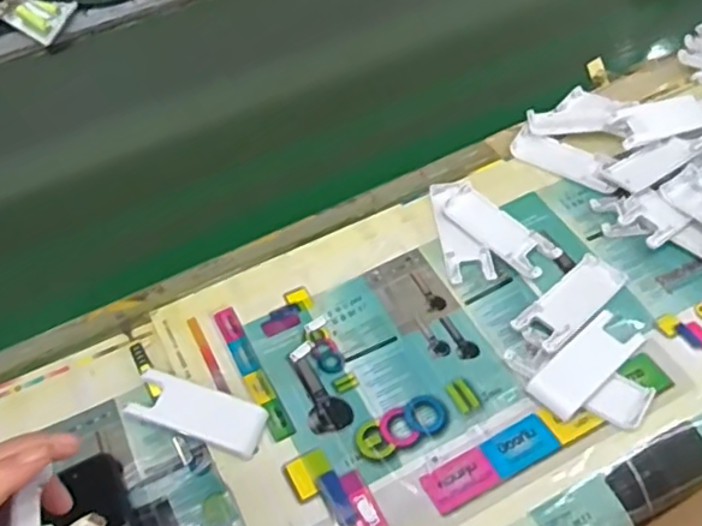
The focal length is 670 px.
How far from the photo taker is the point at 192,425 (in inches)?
19.54

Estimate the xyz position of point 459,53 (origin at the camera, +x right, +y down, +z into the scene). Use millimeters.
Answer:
(126, -244, 787)

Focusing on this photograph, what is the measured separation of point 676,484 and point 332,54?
570 mm

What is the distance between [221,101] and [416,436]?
1.440ft

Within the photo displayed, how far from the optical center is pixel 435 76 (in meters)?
0.76

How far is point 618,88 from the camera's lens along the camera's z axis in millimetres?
742

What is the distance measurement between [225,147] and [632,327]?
428 mm

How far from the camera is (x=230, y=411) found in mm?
502

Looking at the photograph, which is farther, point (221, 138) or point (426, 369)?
point (221, 138)

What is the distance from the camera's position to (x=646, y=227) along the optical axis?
59.2 centimetres

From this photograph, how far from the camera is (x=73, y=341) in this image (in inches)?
21.60

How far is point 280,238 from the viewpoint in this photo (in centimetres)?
61.6

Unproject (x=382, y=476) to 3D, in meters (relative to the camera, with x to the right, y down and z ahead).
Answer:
(0.023, 0.153, 0.484)

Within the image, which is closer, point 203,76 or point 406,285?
point 406,285

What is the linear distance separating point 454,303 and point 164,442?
10.29 inches

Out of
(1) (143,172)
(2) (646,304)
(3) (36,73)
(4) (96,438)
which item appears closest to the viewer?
(4) (96,438)

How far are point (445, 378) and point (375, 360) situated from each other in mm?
57

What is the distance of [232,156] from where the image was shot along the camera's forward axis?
698 millimetres

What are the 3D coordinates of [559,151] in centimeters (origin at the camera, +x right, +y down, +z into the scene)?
(20.3, -10.8, 66.4)

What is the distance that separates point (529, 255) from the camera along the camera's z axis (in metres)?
0.59

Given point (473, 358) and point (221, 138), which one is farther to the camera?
point (221, 138)

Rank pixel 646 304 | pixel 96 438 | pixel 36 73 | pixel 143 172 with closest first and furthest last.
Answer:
pixel 96 438
pixel 646 304
pixel 143 172
pixel 36 73

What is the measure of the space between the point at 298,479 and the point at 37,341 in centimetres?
25.7
